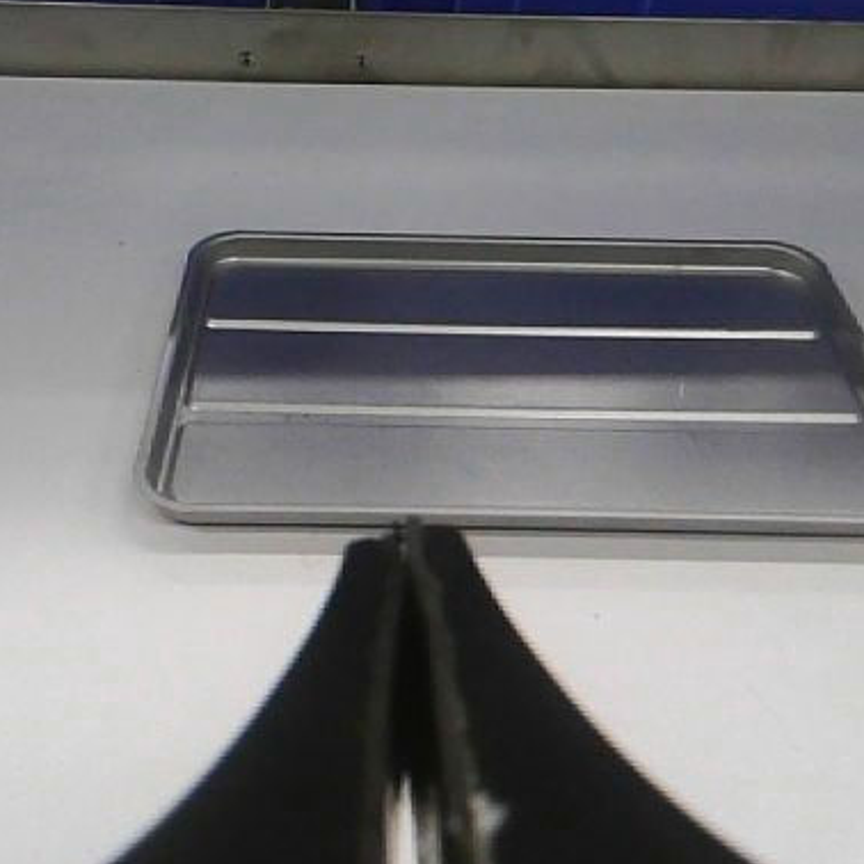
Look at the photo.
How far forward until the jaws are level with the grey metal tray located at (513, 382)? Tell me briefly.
The grey metal tray is 24.5 cm ahead.

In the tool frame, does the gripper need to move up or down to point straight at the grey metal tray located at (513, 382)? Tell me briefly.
It's down in the gripper's frame.

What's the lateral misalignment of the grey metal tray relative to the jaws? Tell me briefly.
It's 3.8 cm to the right.

